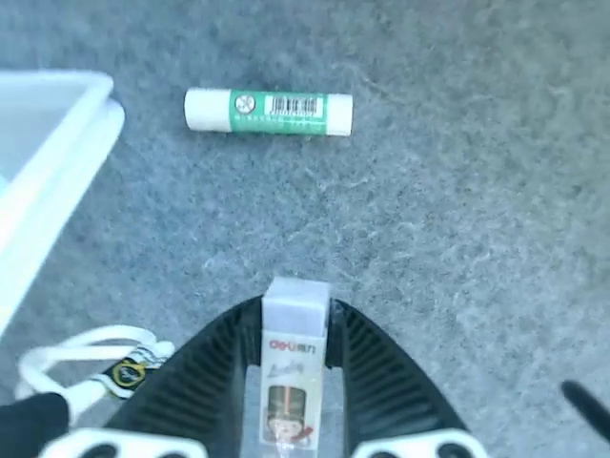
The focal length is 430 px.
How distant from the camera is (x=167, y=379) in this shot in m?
0.091

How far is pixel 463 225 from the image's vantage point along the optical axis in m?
0.230

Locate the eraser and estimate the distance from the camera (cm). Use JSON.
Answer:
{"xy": [294, 366], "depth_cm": 11.7}

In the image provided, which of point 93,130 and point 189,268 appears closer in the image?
point 93,130

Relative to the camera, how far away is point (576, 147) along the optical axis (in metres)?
0.224

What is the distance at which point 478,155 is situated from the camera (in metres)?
0.226

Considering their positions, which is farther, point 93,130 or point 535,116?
point 535,116

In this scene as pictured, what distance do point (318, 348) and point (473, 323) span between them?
5.81 inches

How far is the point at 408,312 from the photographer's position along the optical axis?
0.235 metres

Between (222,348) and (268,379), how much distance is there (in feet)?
0.071

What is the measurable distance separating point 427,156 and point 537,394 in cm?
14.4

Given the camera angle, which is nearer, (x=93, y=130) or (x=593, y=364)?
(x=93, y=130)

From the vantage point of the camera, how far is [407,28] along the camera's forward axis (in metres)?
0.220

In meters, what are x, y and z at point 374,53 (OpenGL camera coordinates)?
(0.030, 0.090, -0.222)

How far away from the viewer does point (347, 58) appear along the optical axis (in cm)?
22.3

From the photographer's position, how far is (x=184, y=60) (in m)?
0.224

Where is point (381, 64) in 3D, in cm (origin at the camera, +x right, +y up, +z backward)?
(3.4, 8.5, -22.3)

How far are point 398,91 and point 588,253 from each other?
5.21 inches
